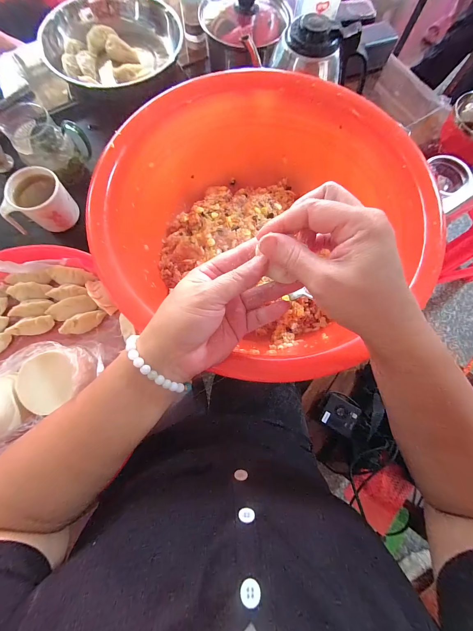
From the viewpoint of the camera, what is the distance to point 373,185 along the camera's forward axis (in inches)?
14.31

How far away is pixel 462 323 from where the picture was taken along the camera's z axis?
116.4 centimetres

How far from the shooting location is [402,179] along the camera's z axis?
1.057 ft

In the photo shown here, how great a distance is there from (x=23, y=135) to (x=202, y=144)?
0.28 metres

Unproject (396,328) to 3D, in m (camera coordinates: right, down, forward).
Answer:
(0.108, 0.008, 0.170)

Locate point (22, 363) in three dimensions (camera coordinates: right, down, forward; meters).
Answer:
(-0.272, 0.061, 0.319)

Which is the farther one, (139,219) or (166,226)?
(166,226)

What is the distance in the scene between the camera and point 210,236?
355mm

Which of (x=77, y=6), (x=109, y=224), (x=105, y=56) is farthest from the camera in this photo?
(x=105, y=56)

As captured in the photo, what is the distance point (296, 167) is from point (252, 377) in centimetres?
36.8

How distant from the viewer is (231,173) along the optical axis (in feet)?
1.43

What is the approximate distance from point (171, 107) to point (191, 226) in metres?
0.15

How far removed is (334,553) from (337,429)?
1.486ft

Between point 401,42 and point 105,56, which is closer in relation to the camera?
point 105,56

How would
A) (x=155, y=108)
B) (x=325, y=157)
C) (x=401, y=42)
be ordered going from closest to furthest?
(x=155, y=108)
(x=325, y=157)
(x=401, y=42)

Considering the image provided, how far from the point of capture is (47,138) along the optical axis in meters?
0.41

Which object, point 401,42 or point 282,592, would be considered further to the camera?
point 401,42

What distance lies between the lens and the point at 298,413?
50.2cm

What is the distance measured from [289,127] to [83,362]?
0.45 meters

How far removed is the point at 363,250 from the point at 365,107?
299mm

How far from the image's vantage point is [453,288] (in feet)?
3.96

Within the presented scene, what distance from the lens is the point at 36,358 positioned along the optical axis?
0.32 metres

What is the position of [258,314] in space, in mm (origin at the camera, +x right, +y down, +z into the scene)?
(20, -1, 235)
